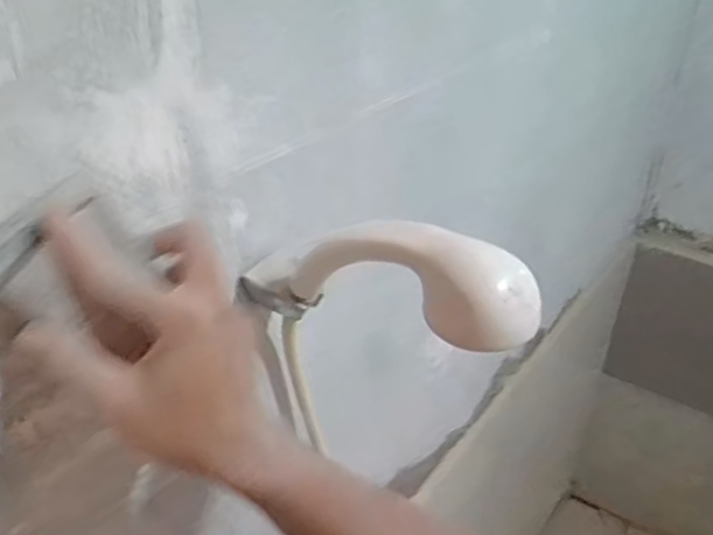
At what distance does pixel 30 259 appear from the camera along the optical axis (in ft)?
1.157

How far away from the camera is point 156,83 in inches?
15.27

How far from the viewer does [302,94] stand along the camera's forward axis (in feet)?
1.631

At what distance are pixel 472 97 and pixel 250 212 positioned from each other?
4.057 ft

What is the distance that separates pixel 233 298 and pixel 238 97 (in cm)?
15.2

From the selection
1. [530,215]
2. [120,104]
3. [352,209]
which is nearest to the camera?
[120,104]

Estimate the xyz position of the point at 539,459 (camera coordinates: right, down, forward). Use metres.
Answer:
(0.609, 0.640, 2.103)

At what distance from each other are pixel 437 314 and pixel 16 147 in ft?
0.758

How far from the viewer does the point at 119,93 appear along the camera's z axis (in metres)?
0.373

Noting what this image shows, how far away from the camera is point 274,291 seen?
48.6 cm

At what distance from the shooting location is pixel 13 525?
420 mm

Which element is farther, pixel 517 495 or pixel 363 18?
pixel 517 495

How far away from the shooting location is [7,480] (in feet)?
1.328

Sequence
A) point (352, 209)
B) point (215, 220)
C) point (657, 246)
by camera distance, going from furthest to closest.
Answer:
1. point (657, 246)
2. point (352, 209)
3. point (215, 220)

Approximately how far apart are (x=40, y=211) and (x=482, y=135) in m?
1.494

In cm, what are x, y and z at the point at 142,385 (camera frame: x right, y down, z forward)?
(-11.4, 6.4, 35.7)

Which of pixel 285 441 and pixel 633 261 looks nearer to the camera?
pixel 285 441

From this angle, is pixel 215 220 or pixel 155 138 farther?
pixel 215 220

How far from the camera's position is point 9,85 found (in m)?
0.326

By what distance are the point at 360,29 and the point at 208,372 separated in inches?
11.81

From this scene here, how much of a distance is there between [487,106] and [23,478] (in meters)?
1.462

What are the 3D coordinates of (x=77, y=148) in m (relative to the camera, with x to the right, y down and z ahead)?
(-0.151, -0.064, 0.365)

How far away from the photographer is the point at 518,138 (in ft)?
5.450
